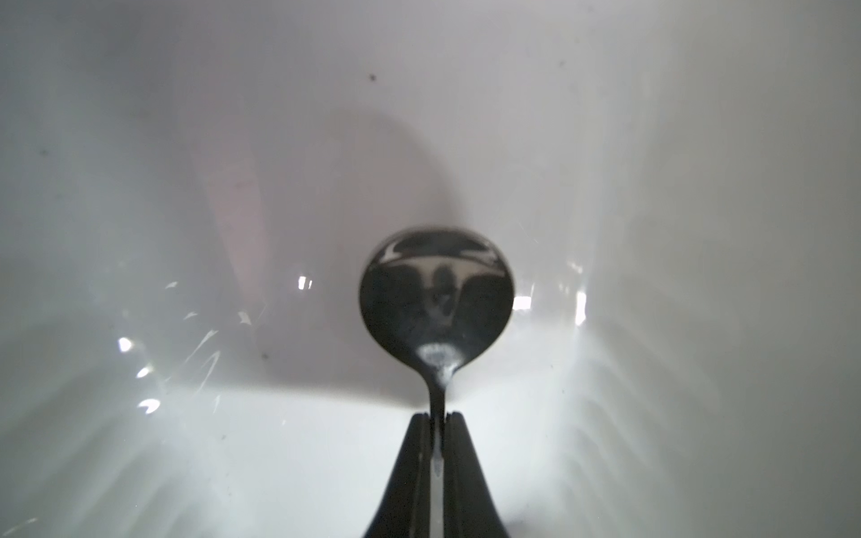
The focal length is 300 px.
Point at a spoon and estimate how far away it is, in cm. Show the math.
Pixel: (437, 286)
Edge pixels: (359, 291), (478, 355)
Apparent size = √((478 - 359)² + (355 - 291)²) = 135 px
Actual size ≈ 3.6 cm
Depth = focal length × actual size / apparent size = 300 × 3.6 / 135 = 8.0 cm
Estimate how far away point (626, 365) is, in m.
0.09
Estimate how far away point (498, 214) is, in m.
0.08
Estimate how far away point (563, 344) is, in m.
0.10
